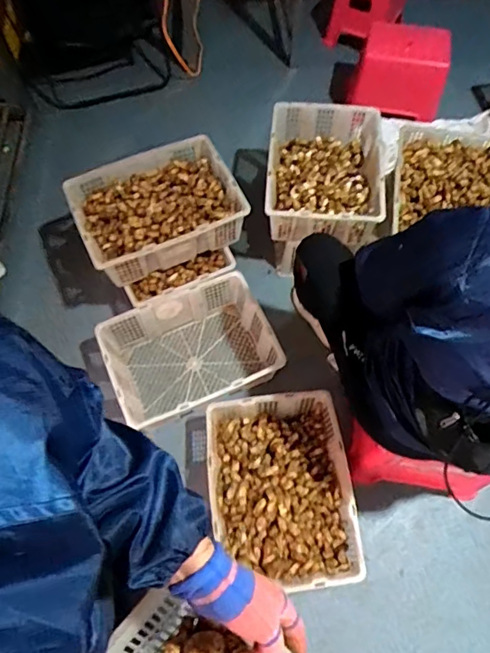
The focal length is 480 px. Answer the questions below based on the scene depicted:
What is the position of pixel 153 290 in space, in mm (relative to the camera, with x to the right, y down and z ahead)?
(-312, -124, 1621)

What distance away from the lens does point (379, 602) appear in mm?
1299

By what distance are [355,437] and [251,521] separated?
0.365 m

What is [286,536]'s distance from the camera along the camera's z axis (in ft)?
4.023

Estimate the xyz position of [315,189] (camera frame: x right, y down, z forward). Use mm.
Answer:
(229, -445, 1551)

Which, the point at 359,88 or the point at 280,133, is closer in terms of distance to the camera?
the point at 280,133

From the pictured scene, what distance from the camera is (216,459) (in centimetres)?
133.9

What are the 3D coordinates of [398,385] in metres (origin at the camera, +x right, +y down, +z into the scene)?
(0.315, 0.121, 0.983)

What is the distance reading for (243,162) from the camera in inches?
77.65

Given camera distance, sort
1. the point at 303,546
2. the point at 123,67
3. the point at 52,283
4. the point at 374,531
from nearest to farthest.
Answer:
the point at 303,546, the point at 374,531, the point at 52,283, the point at 123,67

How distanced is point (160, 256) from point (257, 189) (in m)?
0.666

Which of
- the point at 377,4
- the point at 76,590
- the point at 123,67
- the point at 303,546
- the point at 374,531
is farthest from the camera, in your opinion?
the point at 123,67

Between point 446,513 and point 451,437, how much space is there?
2.061 ft

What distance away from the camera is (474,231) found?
76.6cm

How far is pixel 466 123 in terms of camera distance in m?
1.902

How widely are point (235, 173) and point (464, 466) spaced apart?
59.13 inches

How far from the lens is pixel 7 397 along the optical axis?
208 mm

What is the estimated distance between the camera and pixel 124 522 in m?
0.412

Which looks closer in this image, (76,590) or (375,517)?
(76,590)

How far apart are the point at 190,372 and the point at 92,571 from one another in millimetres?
1334

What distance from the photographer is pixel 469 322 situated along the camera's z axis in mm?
777

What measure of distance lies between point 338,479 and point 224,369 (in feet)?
1.648

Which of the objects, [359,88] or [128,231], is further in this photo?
[359,88]
